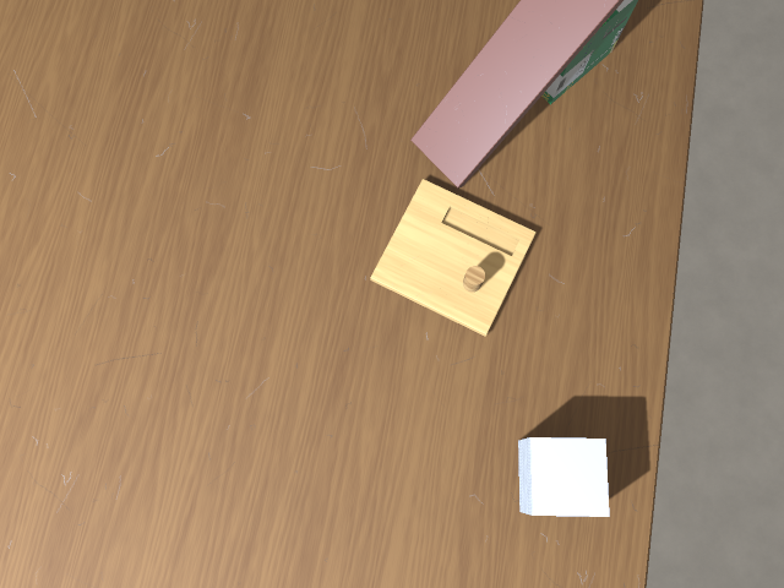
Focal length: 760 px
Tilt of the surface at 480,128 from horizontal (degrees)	38
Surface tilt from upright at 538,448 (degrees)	90
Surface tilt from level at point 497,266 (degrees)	0
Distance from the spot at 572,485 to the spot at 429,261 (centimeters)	18.4
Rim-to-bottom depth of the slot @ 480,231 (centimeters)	0.4
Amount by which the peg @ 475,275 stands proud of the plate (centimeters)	2.2
